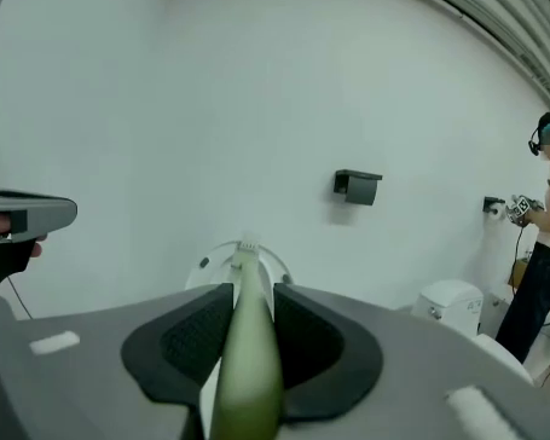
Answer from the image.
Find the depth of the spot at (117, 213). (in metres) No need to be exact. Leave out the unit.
0.73
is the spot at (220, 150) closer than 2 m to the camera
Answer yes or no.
Yes
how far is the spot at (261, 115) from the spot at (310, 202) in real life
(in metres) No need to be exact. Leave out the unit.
0.44
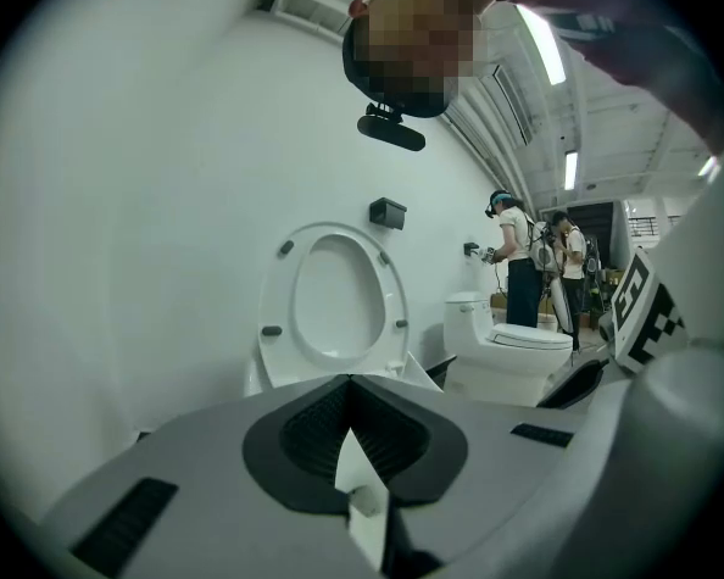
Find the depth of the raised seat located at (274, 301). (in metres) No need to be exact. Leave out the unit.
0.32
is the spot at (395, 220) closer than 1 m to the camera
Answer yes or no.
Yes
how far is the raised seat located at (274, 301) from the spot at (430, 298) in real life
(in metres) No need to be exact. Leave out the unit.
1.00
